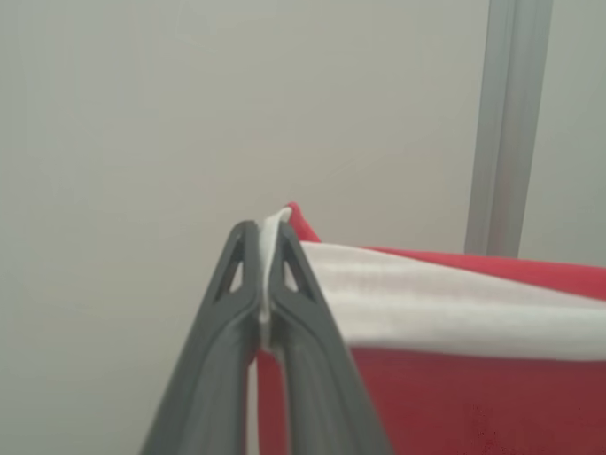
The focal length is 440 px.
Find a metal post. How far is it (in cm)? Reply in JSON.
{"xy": [517, 41], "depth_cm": 36.4}
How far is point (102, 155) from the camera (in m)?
0.308
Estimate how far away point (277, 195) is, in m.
0.326
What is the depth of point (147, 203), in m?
0.319
